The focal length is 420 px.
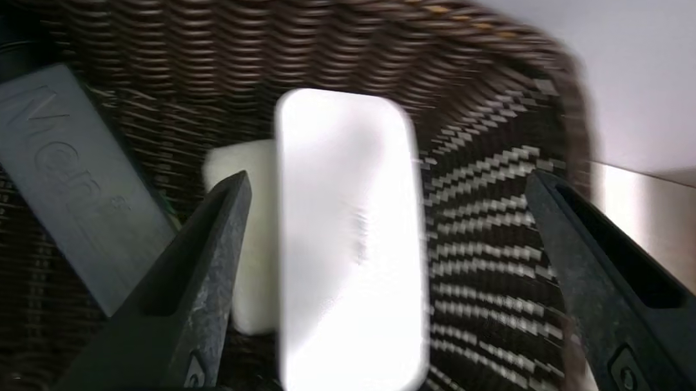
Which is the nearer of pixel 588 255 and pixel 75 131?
pixel 588 255

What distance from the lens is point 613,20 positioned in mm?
174

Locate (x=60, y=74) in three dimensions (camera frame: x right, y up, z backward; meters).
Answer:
(-0.098, 0.041, -0.142)

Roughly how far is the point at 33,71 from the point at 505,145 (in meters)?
0.196

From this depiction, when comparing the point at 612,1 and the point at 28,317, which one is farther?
the point at 28,317

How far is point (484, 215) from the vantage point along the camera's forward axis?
213 mm

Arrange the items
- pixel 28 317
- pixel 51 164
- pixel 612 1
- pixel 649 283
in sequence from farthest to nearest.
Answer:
1. pixel 28 317
2. pixel 612 1
3. pixel 51 164
4. pixel 649 283

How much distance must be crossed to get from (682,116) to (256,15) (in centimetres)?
24.6

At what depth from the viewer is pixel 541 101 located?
0.187 meters

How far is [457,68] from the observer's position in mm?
194

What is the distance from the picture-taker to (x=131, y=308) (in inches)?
2.90

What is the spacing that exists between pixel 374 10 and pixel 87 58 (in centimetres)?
13.4

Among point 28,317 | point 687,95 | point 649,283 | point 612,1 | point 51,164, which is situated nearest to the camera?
point 649,283

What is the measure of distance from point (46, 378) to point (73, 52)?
0.457 feet

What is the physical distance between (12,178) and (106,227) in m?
0.032

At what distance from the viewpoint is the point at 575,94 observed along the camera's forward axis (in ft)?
0.590

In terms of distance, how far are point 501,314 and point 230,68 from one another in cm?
17.3

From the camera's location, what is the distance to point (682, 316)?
0.071 m

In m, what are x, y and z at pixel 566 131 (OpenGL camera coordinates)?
(0.095, 0.028, -0.178)

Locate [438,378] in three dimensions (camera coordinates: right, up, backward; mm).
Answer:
(46, -93, -210)

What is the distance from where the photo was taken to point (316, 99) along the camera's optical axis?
193 millimetres

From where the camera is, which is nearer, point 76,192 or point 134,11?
point 76,192

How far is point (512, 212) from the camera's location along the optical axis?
0.198 metres
